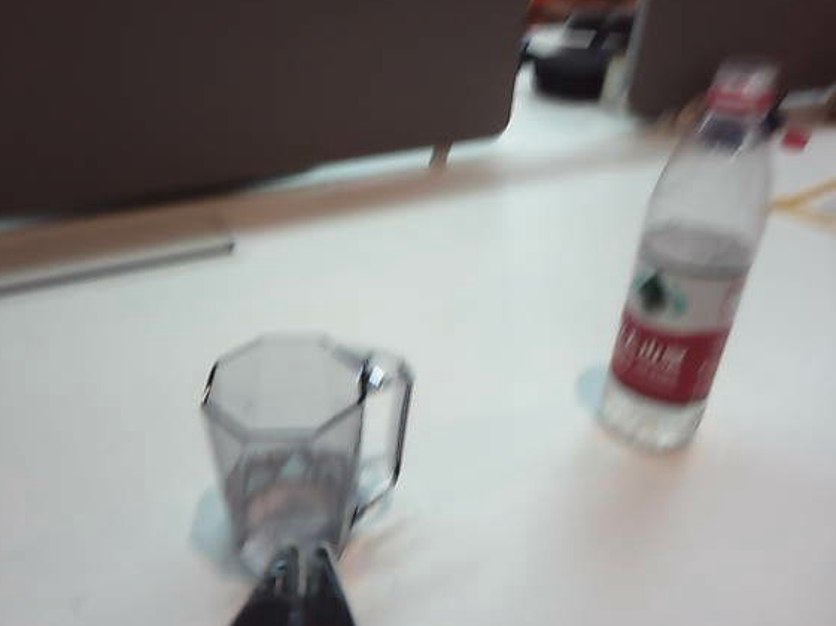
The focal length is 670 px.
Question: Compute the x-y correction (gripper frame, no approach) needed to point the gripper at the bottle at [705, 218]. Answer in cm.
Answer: right: 18.8 cm / down: 6.1 cm

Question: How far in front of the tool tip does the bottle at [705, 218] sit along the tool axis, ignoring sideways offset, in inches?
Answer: 11.2 in

